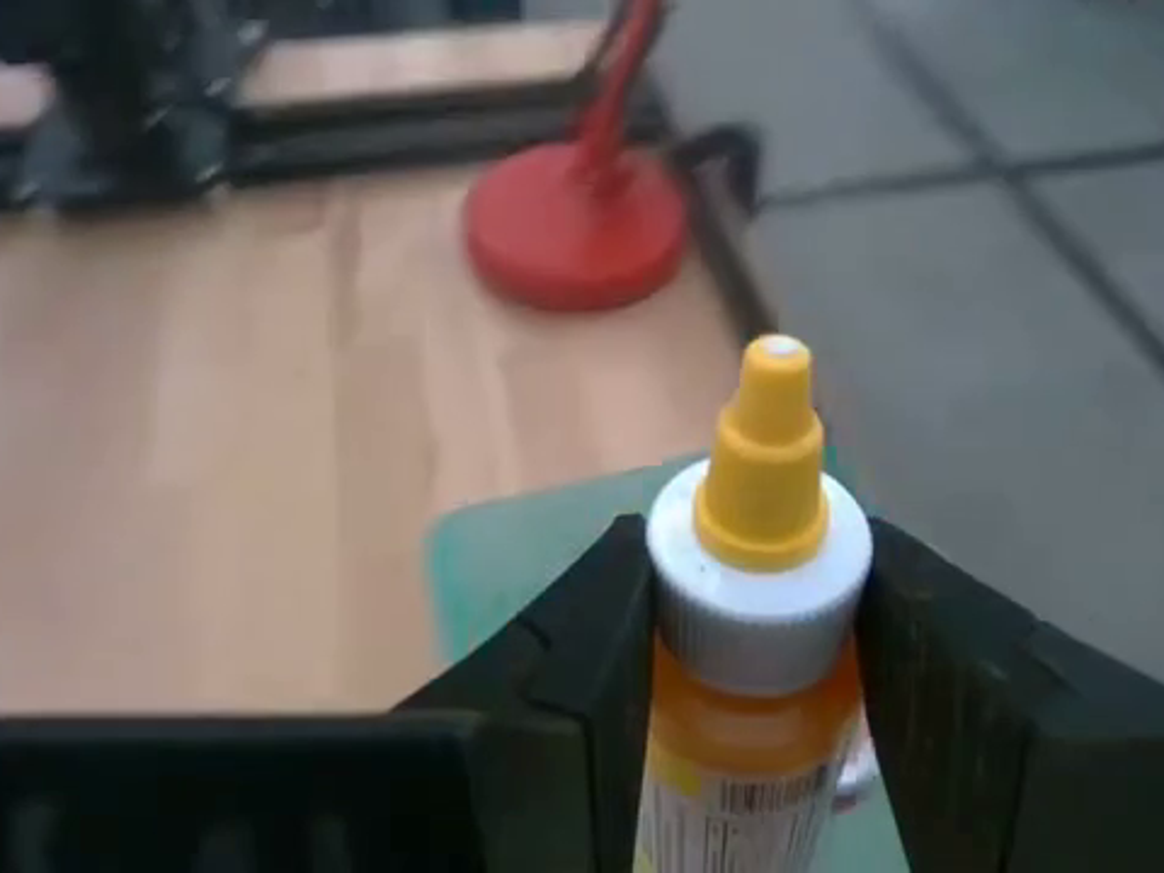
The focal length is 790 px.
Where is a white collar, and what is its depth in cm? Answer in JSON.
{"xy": [760, 626], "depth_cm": 8.5}
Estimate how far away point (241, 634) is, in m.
0.36
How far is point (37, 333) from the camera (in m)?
0.46
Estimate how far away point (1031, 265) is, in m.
1.87
